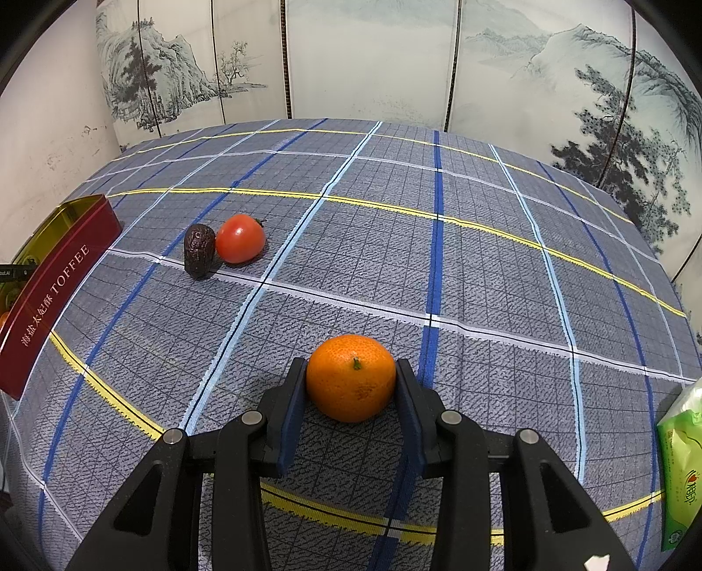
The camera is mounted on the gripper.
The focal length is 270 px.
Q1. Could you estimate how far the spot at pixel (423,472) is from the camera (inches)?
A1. The depth is 2.5 in.

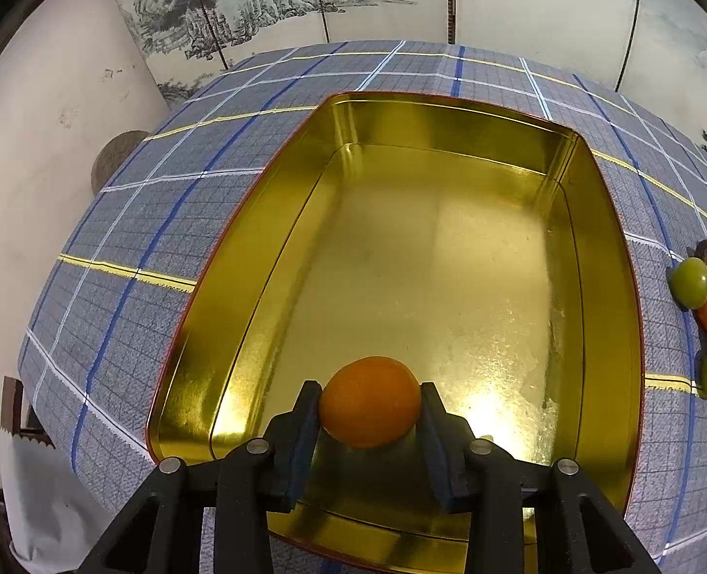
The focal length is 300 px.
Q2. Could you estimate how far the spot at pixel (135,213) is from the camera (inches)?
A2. The depth is 9.4 in.

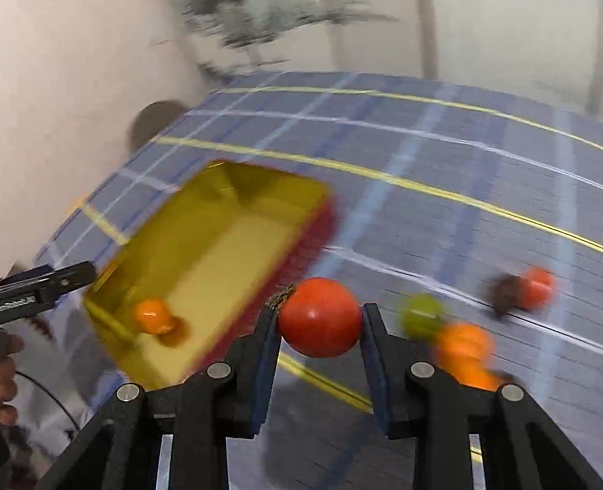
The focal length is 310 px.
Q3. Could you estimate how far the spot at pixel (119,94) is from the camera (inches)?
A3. The depth is 52.9 in.

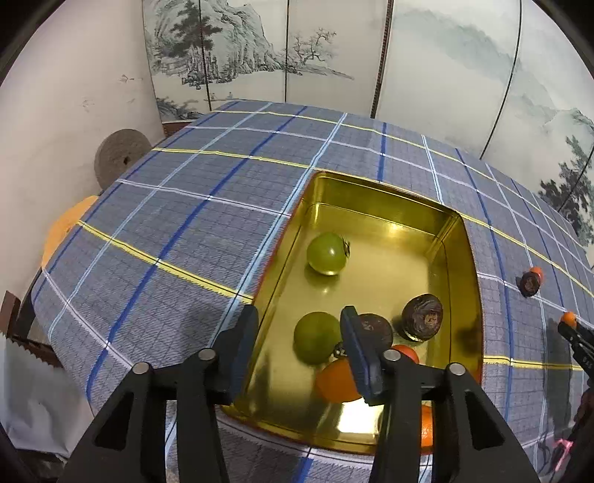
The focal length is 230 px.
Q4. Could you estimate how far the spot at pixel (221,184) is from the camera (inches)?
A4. The depth is 11.6 in.

